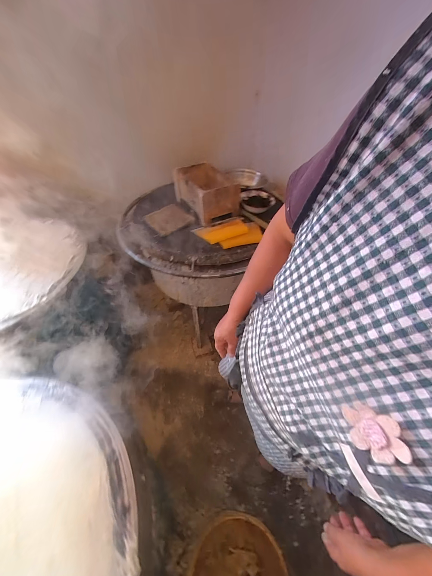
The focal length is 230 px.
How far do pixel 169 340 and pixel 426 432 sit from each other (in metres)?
1.351

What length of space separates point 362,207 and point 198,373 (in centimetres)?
123.8

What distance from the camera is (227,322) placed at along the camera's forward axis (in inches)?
19.25

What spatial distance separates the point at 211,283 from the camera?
0.910m

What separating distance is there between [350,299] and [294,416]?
0.522ft

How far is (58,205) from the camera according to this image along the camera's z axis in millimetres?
1305

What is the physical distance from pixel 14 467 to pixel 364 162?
0.678m

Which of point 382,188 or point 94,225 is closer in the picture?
point 382,188

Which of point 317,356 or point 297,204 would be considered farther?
point 297,204

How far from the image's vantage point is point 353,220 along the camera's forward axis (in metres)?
0.176

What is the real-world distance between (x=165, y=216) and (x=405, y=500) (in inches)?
36.72

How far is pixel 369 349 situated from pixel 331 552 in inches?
19.92

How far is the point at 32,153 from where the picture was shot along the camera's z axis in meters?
1.064

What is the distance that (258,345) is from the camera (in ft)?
1.018

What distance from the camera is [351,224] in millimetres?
177

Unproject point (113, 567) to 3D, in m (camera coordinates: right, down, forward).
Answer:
(-0.153, 0.418, 0.340)

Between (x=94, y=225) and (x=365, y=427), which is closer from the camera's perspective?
(x=365, y=427)

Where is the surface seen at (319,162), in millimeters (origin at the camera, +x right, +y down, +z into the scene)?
(108, -130, 236)

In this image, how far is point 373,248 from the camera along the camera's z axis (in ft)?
0.531

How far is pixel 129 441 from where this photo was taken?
1035mm

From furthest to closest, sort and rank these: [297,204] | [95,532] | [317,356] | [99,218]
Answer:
[99,218] → [95,532] → [297,204] → [317,356]

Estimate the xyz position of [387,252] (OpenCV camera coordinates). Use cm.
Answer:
(11.6, -2.4, 15.4)

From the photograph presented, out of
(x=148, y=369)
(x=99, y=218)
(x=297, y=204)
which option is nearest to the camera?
(x=297, y=204)
